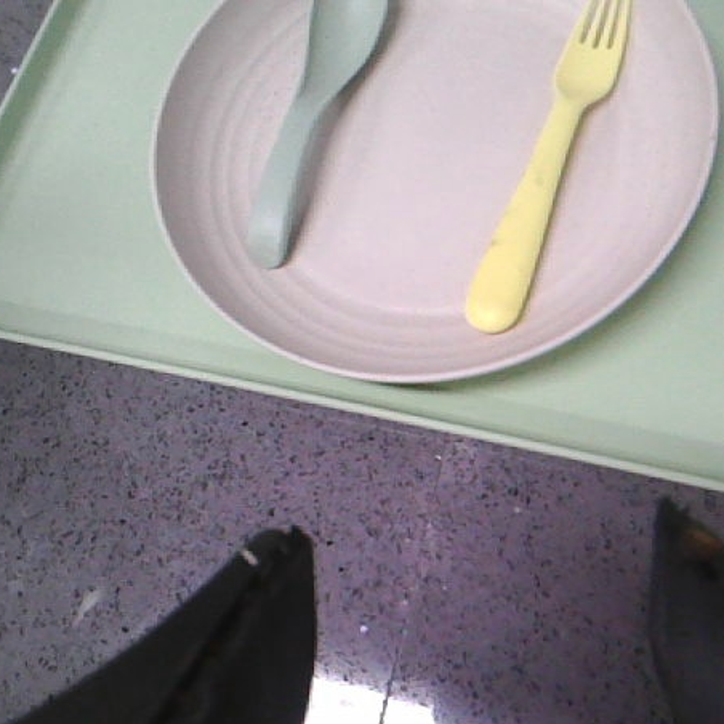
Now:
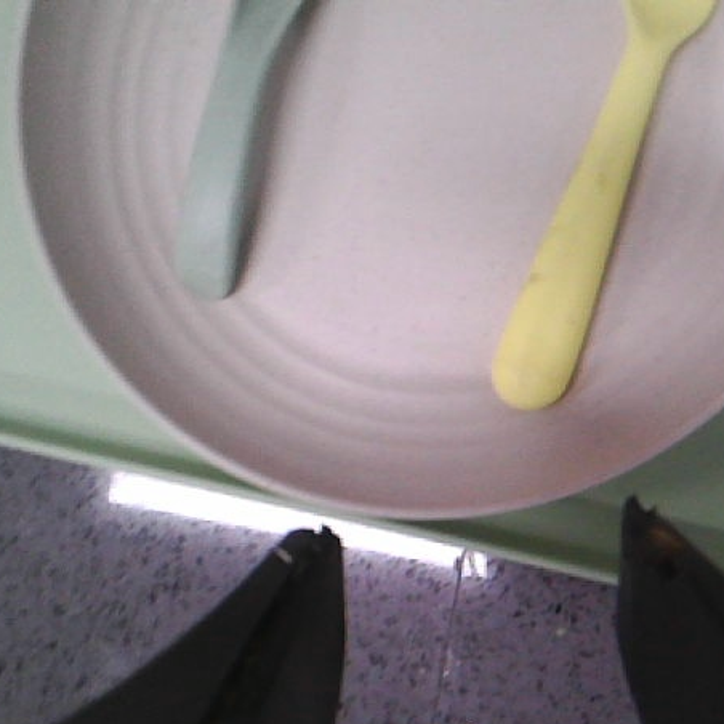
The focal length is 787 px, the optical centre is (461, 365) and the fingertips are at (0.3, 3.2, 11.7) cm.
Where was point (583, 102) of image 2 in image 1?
[527, 141]
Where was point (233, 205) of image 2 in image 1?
[287, 209]
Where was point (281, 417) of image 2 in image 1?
[313, 339]
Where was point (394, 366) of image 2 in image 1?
[396, 310]
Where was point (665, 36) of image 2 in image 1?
[578, 97]
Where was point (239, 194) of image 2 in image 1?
[292, 202]
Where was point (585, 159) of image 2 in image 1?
[527, 170]
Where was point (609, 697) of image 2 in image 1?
[556, 562]
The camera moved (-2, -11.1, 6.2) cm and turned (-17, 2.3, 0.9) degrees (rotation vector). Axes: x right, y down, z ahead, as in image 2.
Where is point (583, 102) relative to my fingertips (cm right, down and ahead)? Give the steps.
In image 1: (527, 141)
Lens distortion: small
Corrected for the turn = (527, 141) rotated by (17, -2.3, -0.9) degrees = (496, -144)
Parallax in y = -144 - 102 = -246 px
Pixels from centre = -144 - 365 = -509 px
Depth = (focal length * move down - pixels from centre * move ahead) / parallax = (787 * (-11.1) - (-509) * 6.2) / (-246) = (-8735.7 - (-3155.8)) / (-246) = -5579.9 / (-246) = 22.7 cm
Right of the camera = (x - centre x) * depth / focal length = (583 - 461) * 22.7 / 787 = 3.5 cm
Down from the camera = (y - centre y) * depth / focal length = (102 - 365) * 22.7 / 787 = -7.6 cm
Offset = (right, down, depth) - fingertips = (3.5, -7.6, 22.7) - (0.3, 3.2, 11.7) = (3.2, -10.8, 11.0) cm
If I closed now, would that point be between the fingertips? no
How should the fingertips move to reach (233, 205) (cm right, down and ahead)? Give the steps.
In image 1: (287, 209)
Lens distortion: small
Corrected for the turn = (287, 209) rotated by (17, -2.3, -0.9) degrees = (227, -57)
Parallax in y = -57 - 205 = -262 px
Pixels from centre = -57 - 365 = -422 px
Depth = (focal length * move down - pixels from centre * move ahead) / parallax = (787 * (-11.1) - (-422) * 6.2) / (-262) = (-8735.7 - (-2616.4)) / (-262) = -6119.3 / (-262) = 23.4 cm
Right of the camera = (x - centre x) * depth / focal length = (233 - 461) * 23.4 / 787 = -6.8 cm
Down from the camera = (y - centre y) * depth / focal length = (205 - 365) * 23.4 / 787 = -4.8 cm
Offset = (right, down, depth) - fingertips = (-6.8, -4.8, 23.4) - (0.3, 3.2, 11.7) = (-7.1, -8.0, 11.7) cm
If I closed now, would that point be between the fingertips? no
